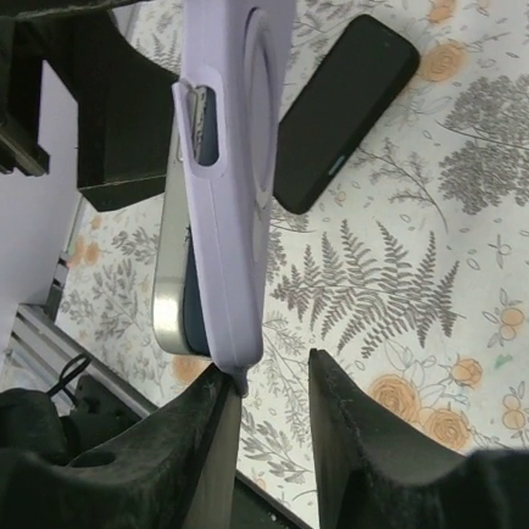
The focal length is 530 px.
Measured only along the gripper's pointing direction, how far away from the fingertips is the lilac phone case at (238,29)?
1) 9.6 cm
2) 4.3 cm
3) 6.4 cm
2

